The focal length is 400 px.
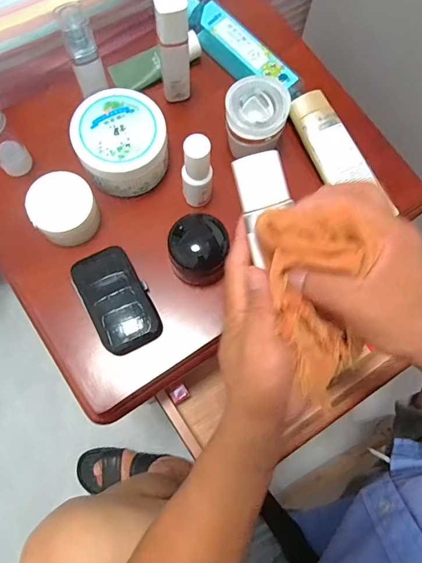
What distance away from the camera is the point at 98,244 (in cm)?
45.1

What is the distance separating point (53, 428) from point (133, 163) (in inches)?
27.94

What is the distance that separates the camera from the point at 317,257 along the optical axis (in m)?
0.276

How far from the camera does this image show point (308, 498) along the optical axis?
743 mm

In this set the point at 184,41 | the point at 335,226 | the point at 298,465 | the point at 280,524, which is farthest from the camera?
the point at 298,465

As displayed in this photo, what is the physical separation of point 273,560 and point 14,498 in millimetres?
613

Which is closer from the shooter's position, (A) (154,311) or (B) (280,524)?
(A) (154,311)

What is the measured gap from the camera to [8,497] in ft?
2.603

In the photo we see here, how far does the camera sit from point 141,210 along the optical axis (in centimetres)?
47.0

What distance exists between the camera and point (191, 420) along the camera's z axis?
557 mm

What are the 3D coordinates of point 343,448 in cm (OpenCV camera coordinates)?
(27.4, 34.8, 82.3)

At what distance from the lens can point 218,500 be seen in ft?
0.984

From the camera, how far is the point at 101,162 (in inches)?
16.01

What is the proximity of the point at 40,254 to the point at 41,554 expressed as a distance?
0.288 m

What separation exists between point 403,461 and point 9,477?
0.751 metres

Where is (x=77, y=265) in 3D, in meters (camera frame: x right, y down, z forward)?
(-0.139, -0.016, 0.418)

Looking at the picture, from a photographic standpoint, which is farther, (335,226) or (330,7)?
(330,7)

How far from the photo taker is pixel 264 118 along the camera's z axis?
0.440 metres

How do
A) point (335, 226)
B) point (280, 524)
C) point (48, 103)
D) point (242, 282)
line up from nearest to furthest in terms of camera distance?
1. point (335, 226)
2. point (242, 282)
3. point (280, 524)
4. point (48, 103)

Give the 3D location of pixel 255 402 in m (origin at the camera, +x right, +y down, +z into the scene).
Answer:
(0.032, 0.087, 0.285)

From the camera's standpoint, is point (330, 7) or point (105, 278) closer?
point (105, 278)

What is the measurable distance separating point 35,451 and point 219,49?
0.831 metres

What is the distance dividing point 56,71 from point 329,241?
17.07 inches
